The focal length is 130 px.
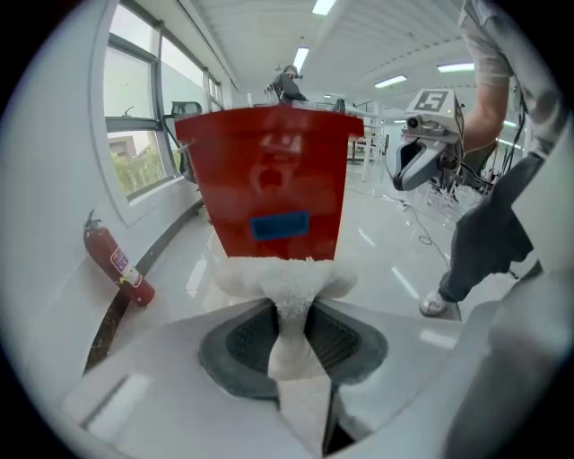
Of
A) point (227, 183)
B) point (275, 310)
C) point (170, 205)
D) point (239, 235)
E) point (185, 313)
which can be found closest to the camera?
point (275, 310)

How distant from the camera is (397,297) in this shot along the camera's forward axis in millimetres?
434

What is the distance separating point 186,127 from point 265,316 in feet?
0.597

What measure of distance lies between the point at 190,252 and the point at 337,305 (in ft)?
3.144

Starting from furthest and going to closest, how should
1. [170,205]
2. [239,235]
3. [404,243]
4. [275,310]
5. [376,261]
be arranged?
[170,205], [404,243], [376,261], [239,235], [275,310]

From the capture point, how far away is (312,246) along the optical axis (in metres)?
0.209

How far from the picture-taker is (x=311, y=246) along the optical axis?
8.18 inches

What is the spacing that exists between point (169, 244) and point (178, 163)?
3.496 feet

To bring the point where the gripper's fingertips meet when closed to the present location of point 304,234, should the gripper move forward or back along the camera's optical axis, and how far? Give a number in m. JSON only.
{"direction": "forward", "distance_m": 0.084}

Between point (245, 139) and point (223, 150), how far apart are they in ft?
0.084

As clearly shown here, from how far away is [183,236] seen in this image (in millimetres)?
929

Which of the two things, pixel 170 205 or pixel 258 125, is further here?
pixel 170 205

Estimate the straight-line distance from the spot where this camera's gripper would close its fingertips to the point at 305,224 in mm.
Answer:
99

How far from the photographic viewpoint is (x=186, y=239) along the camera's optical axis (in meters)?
0.886

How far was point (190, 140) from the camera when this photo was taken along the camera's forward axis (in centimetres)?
10.3

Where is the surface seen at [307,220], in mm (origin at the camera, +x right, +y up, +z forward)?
(25, 15, 182)

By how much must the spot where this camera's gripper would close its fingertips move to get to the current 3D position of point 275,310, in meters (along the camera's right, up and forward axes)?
(-0.018, -0.008, -0.015)

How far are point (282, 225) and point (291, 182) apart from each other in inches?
2.27

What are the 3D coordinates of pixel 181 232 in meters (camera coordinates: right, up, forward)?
(-0.912, -0.016, 0.981)

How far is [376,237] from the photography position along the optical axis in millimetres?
754

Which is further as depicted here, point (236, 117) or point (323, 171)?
point (323, 171)

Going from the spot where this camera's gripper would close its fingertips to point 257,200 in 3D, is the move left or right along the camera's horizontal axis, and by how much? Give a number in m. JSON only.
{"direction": "left", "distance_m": 0.044}

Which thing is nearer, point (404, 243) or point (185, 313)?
point (185, 313)

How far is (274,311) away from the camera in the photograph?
9.4 cm

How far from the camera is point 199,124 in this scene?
9.6 centimetres

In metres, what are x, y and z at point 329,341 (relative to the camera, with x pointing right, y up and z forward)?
(0.028, -0.076, 0.075)

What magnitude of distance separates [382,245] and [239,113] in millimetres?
857
